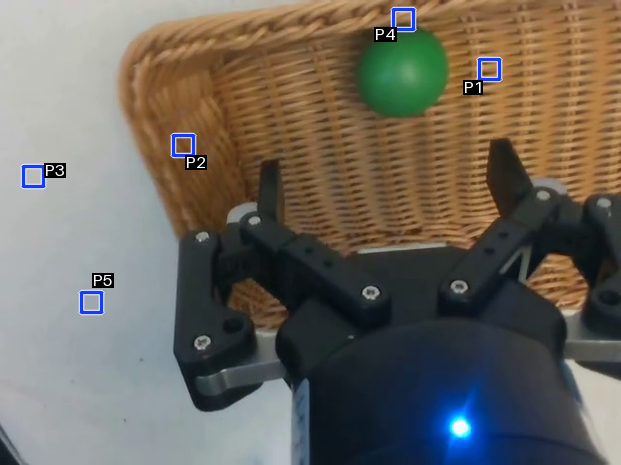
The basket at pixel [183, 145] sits 302 mm from the camera.
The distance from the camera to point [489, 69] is 305 mm.
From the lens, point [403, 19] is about 243 mm away.
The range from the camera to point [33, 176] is 378 mm.
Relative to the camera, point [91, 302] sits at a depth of 443 mm.
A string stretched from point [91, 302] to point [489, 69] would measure 320 mm.
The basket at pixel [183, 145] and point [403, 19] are 125 mm apart.
